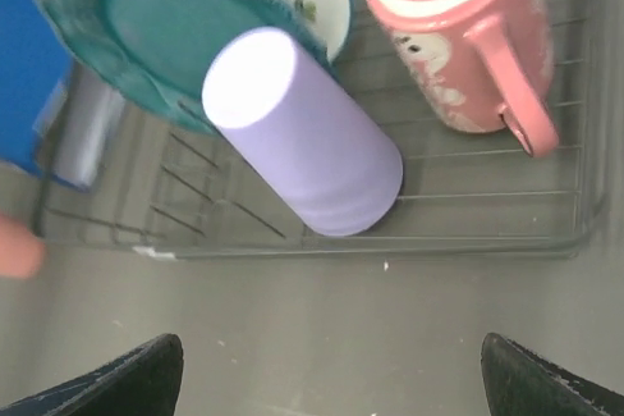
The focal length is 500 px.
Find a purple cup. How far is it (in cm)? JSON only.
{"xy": [271, 100], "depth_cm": 24.9}
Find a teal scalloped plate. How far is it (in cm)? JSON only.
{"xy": [148, 26], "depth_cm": 33.8}
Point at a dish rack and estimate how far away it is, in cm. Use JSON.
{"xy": [476, 196], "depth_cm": 35.3}
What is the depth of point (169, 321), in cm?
45.3
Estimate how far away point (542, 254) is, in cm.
32.5
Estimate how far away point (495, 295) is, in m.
0.332
